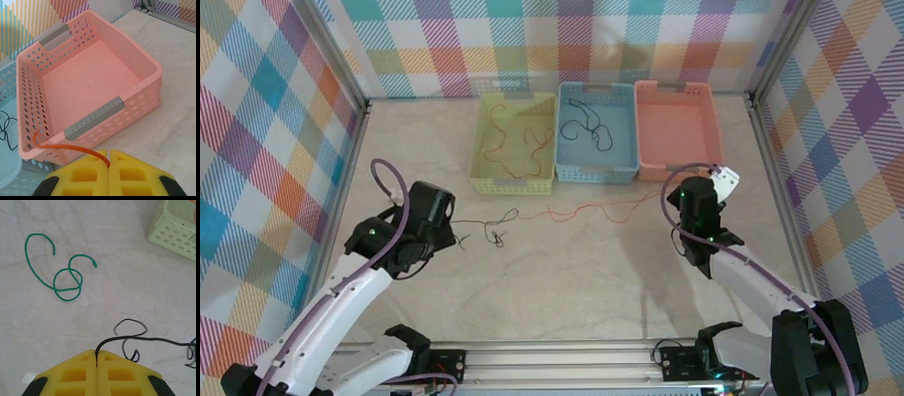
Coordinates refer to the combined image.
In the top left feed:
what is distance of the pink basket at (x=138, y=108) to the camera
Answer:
231 mm
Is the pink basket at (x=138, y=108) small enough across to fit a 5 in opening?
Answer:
no
